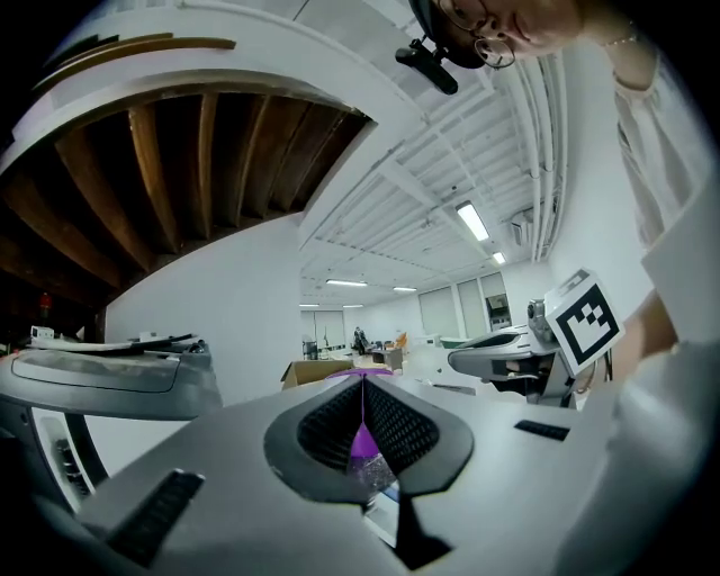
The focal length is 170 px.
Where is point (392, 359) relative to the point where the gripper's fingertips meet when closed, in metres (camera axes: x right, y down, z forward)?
(0.923, 1.882, 4.275)

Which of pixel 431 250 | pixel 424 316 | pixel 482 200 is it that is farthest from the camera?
pixel 424 316

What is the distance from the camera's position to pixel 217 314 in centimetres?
118.9

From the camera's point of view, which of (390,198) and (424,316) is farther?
(424,316)

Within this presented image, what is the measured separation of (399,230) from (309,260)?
1.889 m

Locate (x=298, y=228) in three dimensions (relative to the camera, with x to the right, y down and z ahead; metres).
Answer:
(-0.709, -0.718, 1.909)

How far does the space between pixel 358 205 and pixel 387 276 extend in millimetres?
2922

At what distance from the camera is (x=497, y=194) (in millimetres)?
1761

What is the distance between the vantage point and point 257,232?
5.008ft

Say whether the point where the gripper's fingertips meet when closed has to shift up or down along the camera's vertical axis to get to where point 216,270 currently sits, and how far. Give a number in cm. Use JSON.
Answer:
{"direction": "up", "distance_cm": 21.3}

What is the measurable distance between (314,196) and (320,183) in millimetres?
147

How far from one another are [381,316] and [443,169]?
16.010 ft

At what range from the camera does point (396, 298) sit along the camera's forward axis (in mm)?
5749

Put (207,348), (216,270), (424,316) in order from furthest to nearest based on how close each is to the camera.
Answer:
(424,316) > (216,270) > (207,348)

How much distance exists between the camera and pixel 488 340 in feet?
0.622

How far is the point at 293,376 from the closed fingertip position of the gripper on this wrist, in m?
1.087

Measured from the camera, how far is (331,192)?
1499mm

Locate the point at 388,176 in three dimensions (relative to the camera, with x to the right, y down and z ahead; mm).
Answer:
(288, -1060, 1408)

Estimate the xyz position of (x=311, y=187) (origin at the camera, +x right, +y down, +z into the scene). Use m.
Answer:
(-0.499, -1.084, 1.618)

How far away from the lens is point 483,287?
14.650 ft

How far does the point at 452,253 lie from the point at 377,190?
102.81 inches

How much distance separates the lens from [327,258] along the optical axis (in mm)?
3410

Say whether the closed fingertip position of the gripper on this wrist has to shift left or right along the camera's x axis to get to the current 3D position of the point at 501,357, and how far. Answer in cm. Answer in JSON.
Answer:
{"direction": "right", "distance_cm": 14.1}

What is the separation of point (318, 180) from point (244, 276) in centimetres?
119.8

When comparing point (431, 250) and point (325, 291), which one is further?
point (325, 291)

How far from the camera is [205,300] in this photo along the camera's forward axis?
113.1 centimetres

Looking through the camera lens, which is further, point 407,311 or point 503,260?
point 407,311
